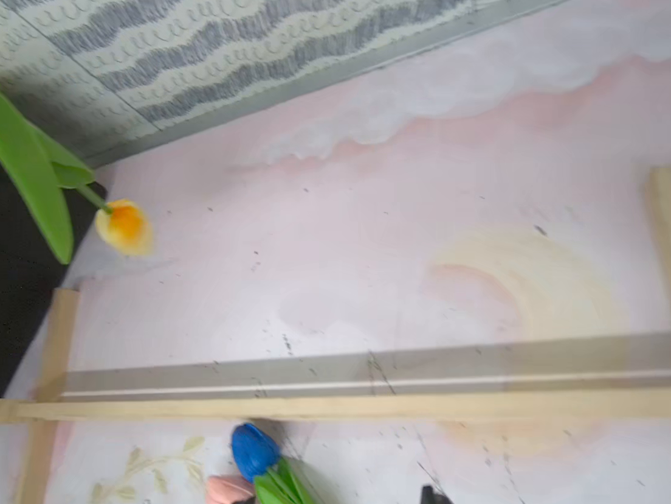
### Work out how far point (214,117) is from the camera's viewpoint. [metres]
0.528 m

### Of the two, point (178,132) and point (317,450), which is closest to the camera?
point (317,450)

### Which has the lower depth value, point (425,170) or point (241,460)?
point (241,460)

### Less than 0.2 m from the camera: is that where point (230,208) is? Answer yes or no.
no

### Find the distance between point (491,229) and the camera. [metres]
0.320 m

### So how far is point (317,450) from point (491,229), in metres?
0.212 m

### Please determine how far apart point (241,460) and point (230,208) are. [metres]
0.242 m

